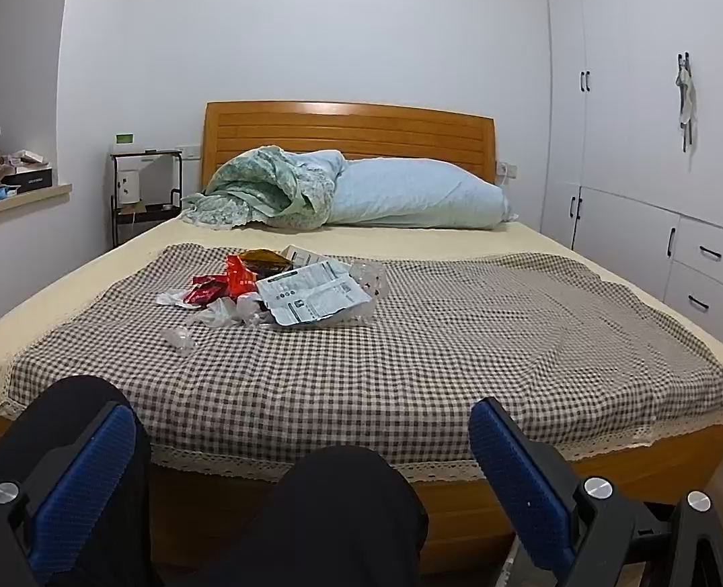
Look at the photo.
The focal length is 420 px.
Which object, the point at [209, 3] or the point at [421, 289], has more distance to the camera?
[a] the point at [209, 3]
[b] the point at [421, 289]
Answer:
[a] the point at [209, 3]
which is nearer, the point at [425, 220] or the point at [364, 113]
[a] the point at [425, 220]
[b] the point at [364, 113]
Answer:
[a] the point at [425, 220]
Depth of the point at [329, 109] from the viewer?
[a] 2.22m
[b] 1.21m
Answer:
[a] 2.22m
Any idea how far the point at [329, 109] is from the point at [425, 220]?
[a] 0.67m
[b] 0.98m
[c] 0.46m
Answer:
[b] 0.98m
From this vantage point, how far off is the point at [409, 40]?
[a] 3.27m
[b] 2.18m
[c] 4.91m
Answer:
[b] 2.18m
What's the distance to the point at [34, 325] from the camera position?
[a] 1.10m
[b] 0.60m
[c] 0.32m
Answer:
[b] 0.60m
